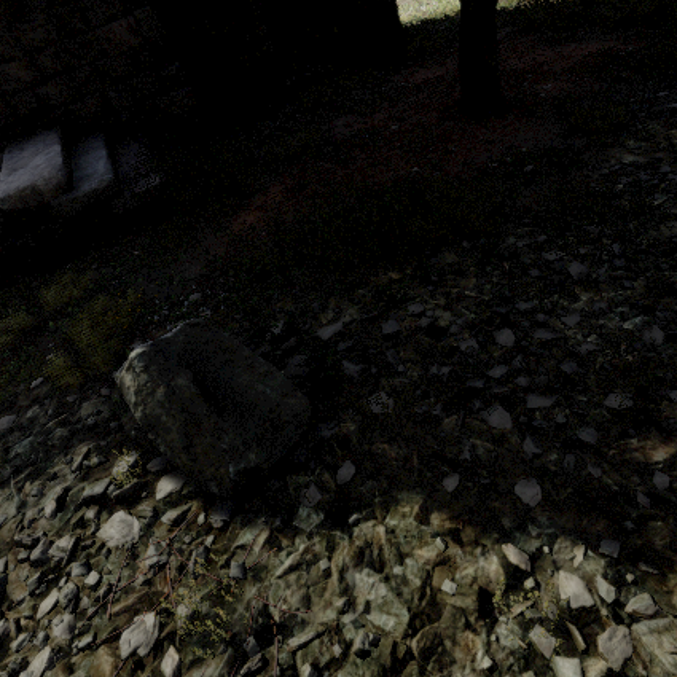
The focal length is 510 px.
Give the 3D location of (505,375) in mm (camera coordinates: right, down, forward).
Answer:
(1061, 208, 3283)

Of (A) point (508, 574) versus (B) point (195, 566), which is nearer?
(A) point (508, 574)

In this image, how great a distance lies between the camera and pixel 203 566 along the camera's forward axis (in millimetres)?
2921

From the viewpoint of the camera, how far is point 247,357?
3262mm

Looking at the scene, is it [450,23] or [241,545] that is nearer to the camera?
[241,545]

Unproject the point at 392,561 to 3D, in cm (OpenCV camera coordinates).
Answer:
(27, 107, 268)

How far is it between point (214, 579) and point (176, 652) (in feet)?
1.12

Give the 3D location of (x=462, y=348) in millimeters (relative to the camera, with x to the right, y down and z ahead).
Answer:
(860, 42, 3559)

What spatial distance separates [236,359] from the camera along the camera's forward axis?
127 inches

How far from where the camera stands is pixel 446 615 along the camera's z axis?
8.03 ft

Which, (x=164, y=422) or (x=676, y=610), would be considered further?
(x=164, y=422)

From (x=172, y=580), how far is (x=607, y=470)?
2347mm

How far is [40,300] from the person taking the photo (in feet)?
18.7

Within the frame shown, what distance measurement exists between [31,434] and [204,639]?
245cm

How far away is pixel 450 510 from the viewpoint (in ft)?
9.13

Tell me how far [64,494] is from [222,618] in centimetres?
154

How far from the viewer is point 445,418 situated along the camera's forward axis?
10.5 feet

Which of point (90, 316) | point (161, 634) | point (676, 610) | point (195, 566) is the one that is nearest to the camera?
point (676, 610)

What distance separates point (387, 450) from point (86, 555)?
1866 millimetres

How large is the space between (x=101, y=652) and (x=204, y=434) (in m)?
1.11

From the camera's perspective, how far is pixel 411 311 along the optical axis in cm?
397

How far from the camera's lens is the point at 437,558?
2632 mm

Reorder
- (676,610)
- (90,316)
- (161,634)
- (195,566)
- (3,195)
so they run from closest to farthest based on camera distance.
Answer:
(676,610) < (161,634) < (195,566) < (90,316) < (3,195)
